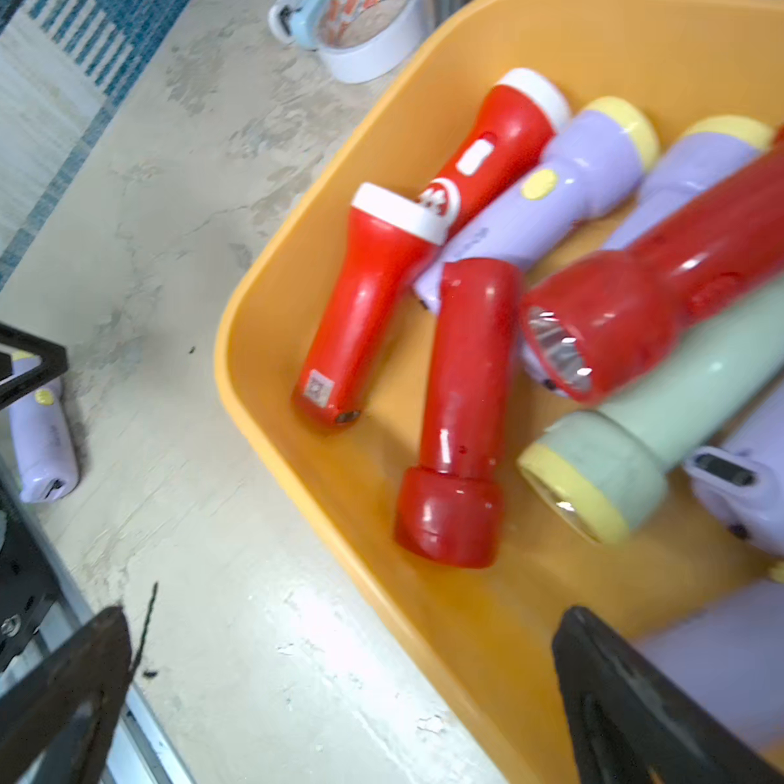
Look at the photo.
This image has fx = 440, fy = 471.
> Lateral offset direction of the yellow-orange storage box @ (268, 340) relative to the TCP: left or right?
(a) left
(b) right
(a)
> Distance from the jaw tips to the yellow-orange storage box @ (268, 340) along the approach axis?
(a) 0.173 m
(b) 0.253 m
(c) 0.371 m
(a)
